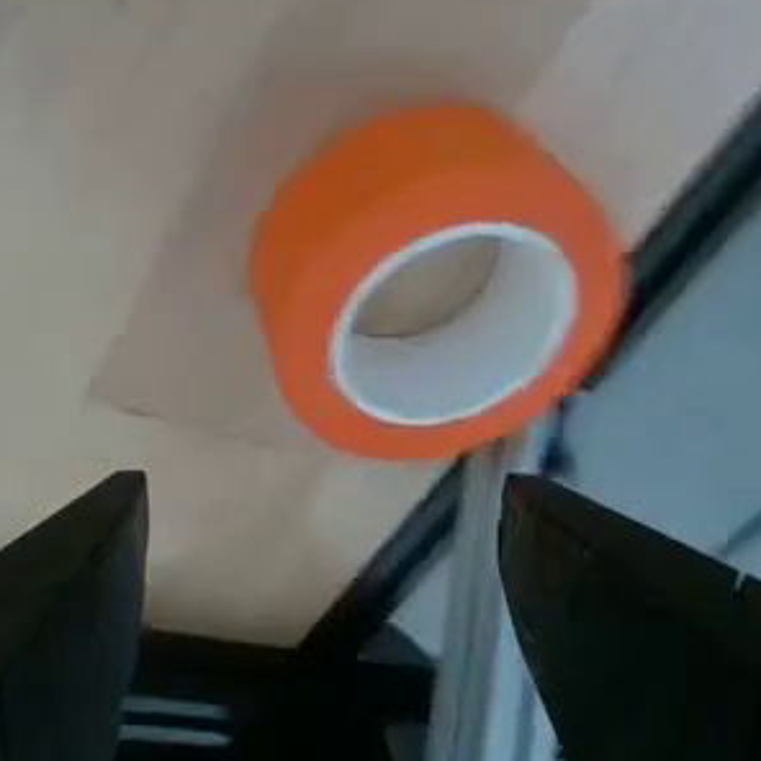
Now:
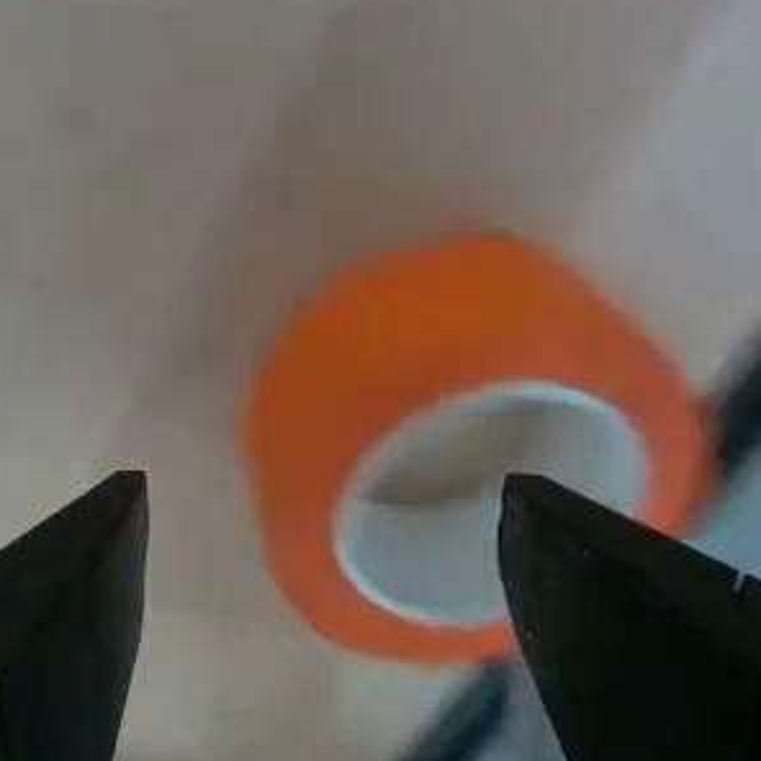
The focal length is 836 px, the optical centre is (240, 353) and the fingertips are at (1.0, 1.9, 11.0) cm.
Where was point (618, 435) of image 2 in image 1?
[556, 270]
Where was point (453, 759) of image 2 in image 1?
[409, 567]
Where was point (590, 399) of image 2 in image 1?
[535, 238]
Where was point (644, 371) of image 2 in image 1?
[580, 216]
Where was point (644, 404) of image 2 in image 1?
[578, 245]
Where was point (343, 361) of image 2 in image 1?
[331, 215]
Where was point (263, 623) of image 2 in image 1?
[256, 440]
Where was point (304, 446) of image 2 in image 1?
[299, 284]
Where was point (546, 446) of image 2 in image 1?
[499, 277]
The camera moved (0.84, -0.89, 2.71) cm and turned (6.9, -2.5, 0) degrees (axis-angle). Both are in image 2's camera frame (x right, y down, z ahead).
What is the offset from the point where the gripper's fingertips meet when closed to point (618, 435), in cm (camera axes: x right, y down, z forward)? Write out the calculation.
Same point in image 1: (556, 270)
Lens distortion: small
Without the rotation = (556, 270) rotated by (-6.9, 2.5, 0) degrees = (597, 370)
Parallax in y = 370 − 435 = -65 px
Pixels from centre = 370 − 353 = 17 px
Depth = (focal length × move down − pixels from centre × move ahead) / parallax = (836 × (-0.89) − 17 × 2.71) / (-65) = (-744.04 − 46.07) / (-65) = -790.11 / (-65) = 12.2 cm
Right of the camera = (x − centre x) × depth / focal length = (618 − 240) × 12.2 / 836 = 5.5 cm
Down from the camera = (y − centre y) × depth / focal length = (435 − 353) × 12.2 / 836 = 1.2 cm
Offset = (right, down, depth) − fingertips = (5.5, 1.2, 12.2) − (1.0, 1.9, 11.0) = (4.5, -0.7, 1.2) cm
Between the fingers? maybe
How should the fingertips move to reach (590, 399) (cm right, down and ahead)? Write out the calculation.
Same point in image 1: (535, 238)
Lens distortion: small
Without the rotation = (535, 238) rotated by (-6.9, 2.5, 0) degrees = (574, 338)
Parallax in y = 338 − 399 = -61 px
Pixels from centre = 338 − 353 = -15 px
Depth = (focal length × move down − pixels from centre × move ahead) / parallax = (836 × (-0.89) − (-15) × 2.71) / (-61) = (-744.04 − (-40.65)) / (-61) = -703.39 / (-61) = 11.5 cm
Right of the camera = (x − centre x) × depth / focal length = (590 − 240) × 11.5 / 836 = 4.8 cm
Down from the camera = (y − centre y) × depth / focal length = (399 − 353) × 11.5 / 836 = 0.6 cm
Offset = (right, down, depth) − fingertips = (4.8, 0.6, 11.5) − (1.0, 1.9, 11.0) = (3.8, -1.3, 0.5) cm
Between the fingers? maybe
